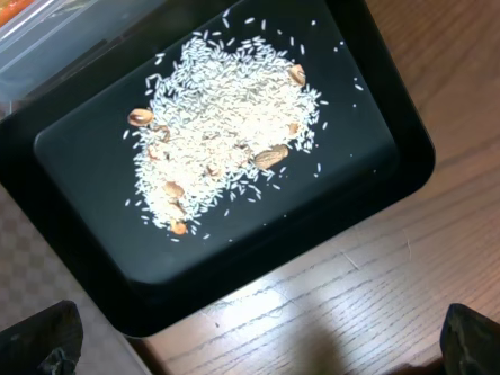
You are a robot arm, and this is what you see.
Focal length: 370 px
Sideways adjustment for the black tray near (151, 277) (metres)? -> 0.092 meters left to line up with the black tray near (151, 277).
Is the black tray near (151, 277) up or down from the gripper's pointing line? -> In the gripper's frame, the vertical direction toward the black tray near (151, 277) is down.
